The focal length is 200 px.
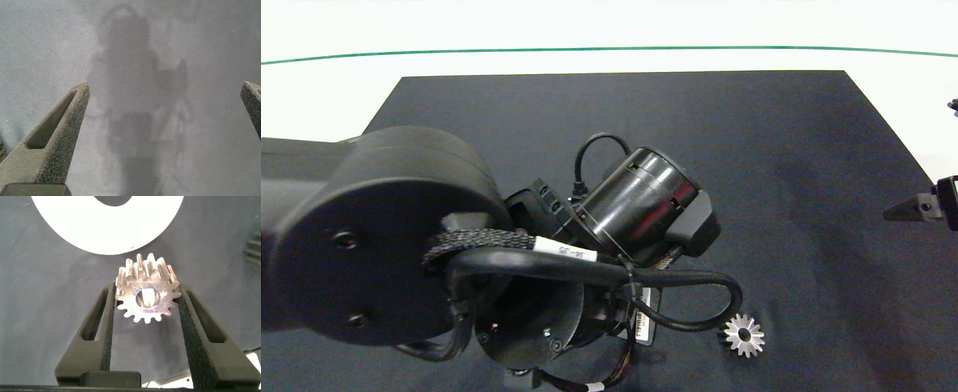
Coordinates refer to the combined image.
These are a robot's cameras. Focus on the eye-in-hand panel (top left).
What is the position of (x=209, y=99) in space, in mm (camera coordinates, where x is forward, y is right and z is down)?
(280, 115, 3)

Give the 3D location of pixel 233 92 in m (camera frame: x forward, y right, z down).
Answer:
(0.279, 0.150, -0.008)

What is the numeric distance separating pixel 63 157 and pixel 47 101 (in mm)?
194

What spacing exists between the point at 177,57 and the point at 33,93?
0.188 meters

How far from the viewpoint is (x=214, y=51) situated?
257 millimetres

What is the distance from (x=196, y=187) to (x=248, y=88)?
282 mm

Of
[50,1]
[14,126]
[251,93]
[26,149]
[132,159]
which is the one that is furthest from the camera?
[132,159]

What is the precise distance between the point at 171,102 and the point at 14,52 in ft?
0.666

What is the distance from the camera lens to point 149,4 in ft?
0.766

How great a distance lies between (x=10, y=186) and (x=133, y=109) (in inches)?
8.58

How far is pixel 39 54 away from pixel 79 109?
16.6cm

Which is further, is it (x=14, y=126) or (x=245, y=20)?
(x=14, y=126)

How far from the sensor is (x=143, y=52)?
25.2 centimetres

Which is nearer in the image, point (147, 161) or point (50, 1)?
point (50, 1)

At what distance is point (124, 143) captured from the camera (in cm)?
29.5

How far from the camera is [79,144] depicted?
11.43 inches

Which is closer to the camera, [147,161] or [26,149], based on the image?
[26,149]

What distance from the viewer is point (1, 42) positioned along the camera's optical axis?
238mm

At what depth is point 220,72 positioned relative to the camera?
0.267m

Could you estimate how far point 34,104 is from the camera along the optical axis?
0.871ft

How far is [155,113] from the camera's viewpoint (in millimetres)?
282

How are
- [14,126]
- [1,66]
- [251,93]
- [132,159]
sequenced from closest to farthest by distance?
[251,93], [1,66], [14,126], [132,159]

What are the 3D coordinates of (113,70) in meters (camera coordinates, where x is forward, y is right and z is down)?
(0.258, -0.021, -0.034)
